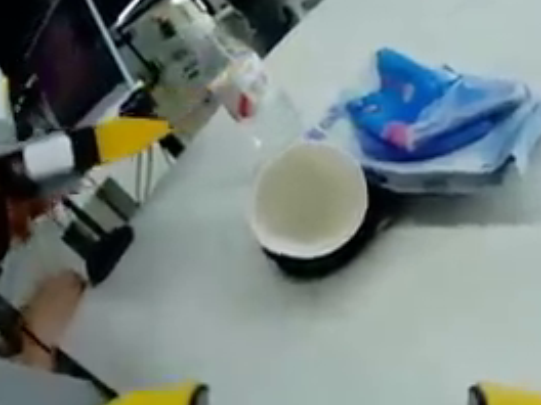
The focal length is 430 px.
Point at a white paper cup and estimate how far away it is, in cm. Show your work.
Location: (310, 195)
Edge pixels: (253, 201), (367, 201)
Span in pixels = 367 - 253 = 114 px
Physical span ≈ 7.3 cm
Depth = focal length × physical span / span in pixels = 430 × 7.3 / 114 = 27.5 cm
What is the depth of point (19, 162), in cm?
22.3
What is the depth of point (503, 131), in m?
0.267
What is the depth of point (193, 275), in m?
0.396
